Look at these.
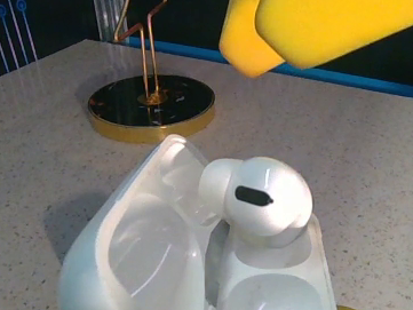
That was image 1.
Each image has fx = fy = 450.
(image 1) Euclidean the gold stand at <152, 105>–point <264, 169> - 48.3 centimeters
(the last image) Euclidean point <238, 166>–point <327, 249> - 30.4 centimeters
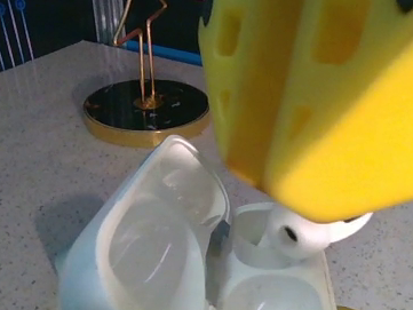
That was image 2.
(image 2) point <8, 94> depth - 63.7 centimeters
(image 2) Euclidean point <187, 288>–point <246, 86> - 3.5 centimeters
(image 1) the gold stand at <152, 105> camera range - 55.3 centimeters
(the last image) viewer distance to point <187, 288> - 6.7 centimeters
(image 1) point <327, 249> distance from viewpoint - 36.1 centimeters
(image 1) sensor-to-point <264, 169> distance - 8.0 centimeters
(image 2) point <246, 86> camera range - 7.8 centimeters
